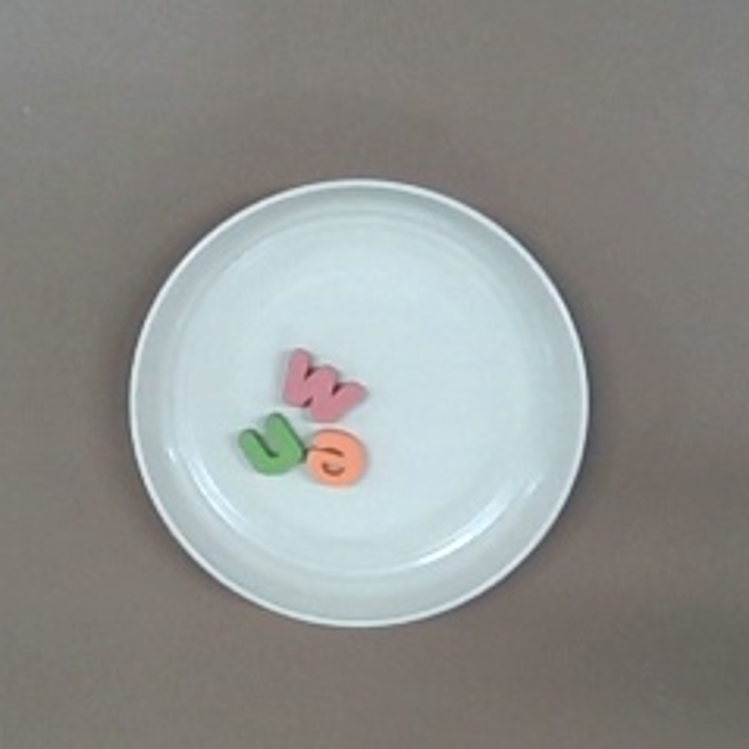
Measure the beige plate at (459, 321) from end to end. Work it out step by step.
Real size ≈ 19.9 cm
Endpoints: (130, 404), (587, 404)
Size in the image = 587 - 130 = 457 px
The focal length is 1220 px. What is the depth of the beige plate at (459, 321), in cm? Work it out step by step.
Depth = focal length · real size / size in the image = 1220 · 19.9 / 457 = 53.1 cm
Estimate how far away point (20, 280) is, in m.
0.540
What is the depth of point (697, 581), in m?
0.565
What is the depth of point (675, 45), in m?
0.517
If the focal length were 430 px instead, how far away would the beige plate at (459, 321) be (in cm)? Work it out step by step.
Depth = focal length · real size / size in the image = 430 · 19.9 / 457 = 18.7 cm
